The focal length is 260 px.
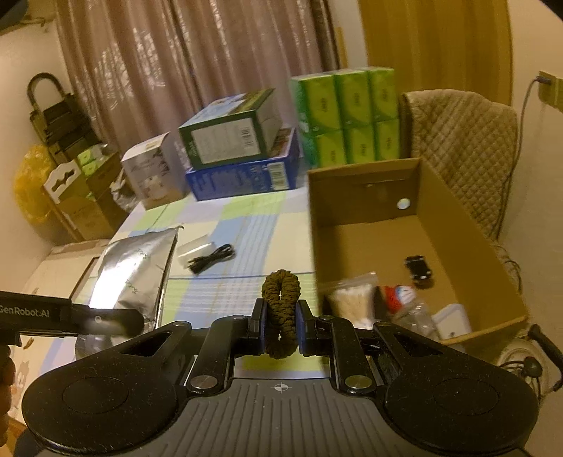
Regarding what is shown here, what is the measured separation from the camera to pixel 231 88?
1.37 meters

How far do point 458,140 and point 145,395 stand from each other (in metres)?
0.84

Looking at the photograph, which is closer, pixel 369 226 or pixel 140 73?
pixel 369 226

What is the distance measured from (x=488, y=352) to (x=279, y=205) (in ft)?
1.68

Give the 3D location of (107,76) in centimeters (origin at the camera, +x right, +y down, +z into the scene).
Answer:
(-120.7, -117.5, 126.3)

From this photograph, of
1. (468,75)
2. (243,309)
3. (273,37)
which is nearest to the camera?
(243,309)

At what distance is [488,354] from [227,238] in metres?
0.51

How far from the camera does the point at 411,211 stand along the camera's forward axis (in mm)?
481

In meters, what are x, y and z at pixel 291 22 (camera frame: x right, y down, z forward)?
(0.061, -1.197, 1.051)

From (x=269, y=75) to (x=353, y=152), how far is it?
1.07 m

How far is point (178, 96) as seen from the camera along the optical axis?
4.643 feet

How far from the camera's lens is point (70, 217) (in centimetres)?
113.6

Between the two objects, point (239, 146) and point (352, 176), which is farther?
point (239, 146)

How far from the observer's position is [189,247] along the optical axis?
0.52 m

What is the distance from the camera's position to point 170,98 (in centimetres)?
141.7

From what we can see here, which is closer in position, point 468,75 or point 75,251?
point 468,75

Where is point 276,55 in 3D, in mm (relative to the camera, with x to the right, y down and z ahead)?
(-25, -1062, 1208)

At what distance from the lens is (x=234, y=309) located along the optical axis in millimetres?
419

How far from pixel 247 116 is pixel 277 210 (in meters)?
0.22

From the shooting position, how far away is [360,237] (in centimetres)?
47.7

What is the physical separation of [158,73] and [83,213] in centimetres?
97.7

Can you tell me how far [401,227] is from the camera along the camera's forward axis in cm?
47.0

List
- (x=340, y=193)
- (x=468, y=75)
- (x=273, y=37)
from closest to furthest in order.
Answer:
1. (x=340, y=193)
2. (x=468, y=75)
3. (x=273, y=37)
